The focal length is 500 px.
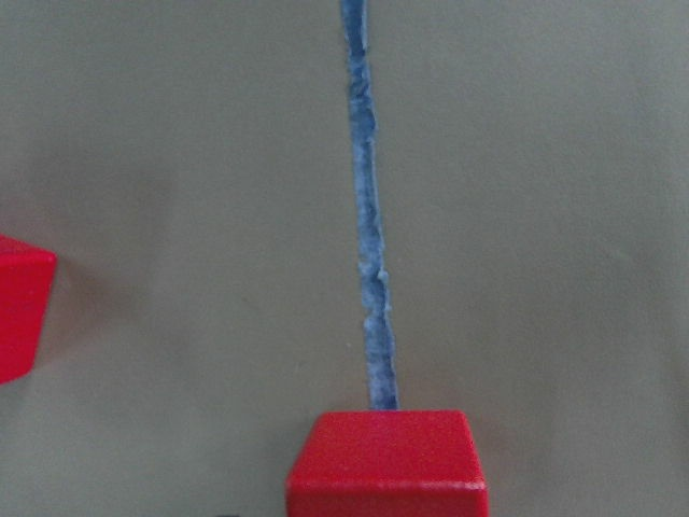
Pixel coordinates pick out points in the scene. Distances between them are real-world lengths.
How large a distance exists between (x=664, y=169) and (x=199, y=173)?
153 millimetres

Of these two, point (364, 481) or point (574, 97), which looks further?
point (574, 97)

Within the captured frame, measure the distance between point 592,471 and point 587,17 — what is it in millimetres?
146

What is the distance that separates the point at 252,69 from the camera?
0.562ft

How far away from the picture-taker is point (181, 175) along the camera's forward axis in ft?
0.581

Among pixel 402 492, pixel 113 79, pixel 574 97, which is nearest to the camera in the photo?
pixel 402 492

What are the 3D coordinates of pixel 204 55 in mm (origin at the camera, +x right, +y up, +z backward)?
(-49, 70, -173)

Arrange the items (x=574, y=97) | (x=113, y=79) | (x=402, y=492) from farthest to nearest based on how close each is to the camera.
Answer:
(x=113, y=79)
(x=574, y=97)
(x=402, y=492)

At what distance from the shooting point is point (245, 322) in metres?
0.177

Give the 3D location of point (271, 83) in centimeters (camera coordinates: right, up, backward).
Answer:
(-2.5, 5.9, -17.1)

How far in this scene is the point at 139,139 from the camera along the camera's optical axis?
17.9 centimetres

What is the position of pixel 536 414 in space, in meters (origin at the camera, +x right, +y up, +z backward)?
(0.063, -0.052, -0.165)

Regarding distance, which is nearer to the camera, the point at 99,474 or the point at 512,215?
the point at 512,215

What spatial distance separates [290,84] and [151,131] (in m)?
0.053

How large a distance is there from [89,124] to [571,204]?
170 millimetres

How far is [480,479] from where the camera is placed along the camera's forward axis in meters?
0.120

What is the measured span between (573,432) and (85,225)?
7.32 inches

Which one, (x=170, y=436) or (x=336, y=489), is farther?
(x=170, y=436)

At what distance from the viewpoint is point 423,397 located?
169mm

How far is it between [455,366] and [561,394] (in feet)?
0.116

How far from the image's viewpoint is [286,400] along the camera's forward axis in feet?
0.579

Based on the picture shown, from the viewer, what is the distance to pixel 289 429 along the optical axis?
0.177 m

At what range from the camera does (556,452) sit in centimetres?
16.5
